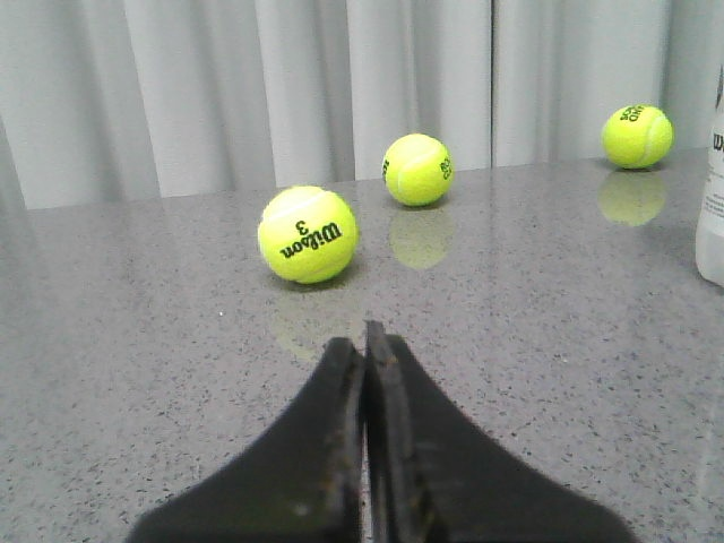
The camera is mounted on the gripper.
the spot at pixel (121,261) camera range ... 474 millimeters
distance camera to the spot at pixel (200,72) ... 625 millimeters
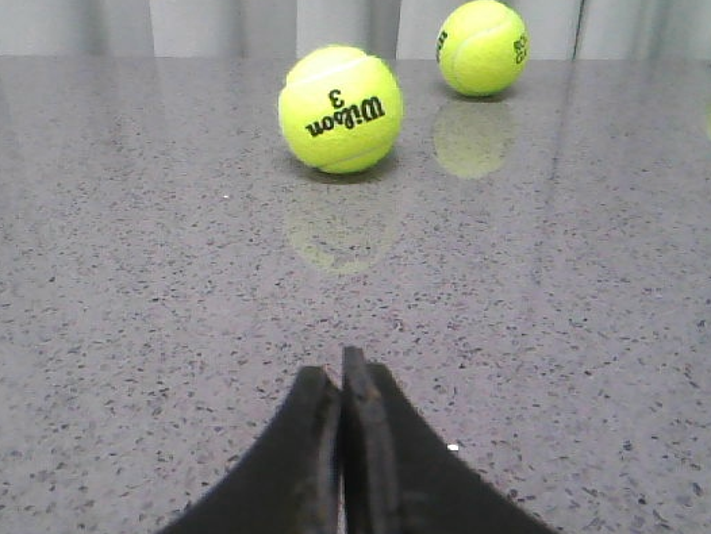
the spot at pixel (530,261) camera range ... 292 millimeters
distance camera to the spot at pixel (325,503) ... 79 millimeters
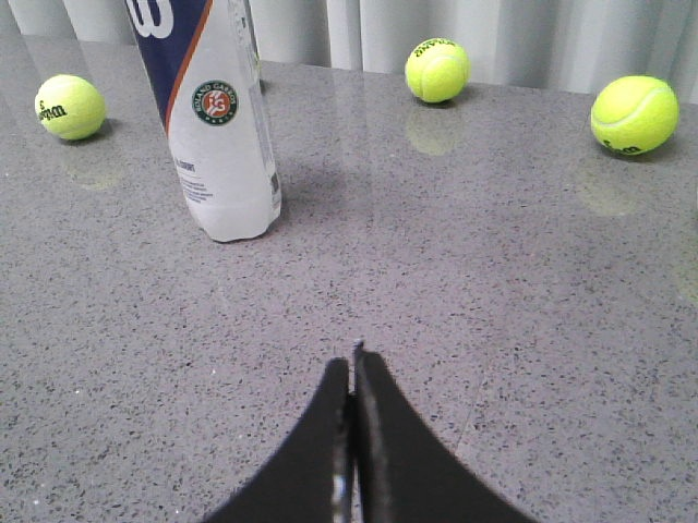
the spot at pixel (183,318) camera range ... 361 millimeters
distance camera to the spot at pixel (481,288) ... 363 millimeters
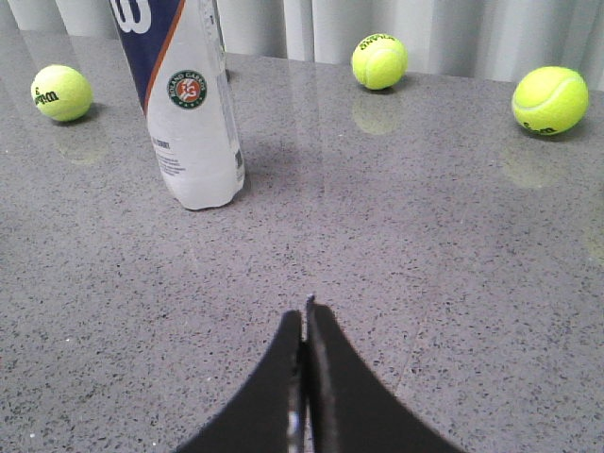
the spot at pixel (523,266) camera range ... 342 millimeters
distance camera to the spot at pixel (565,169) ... 433 millimeters
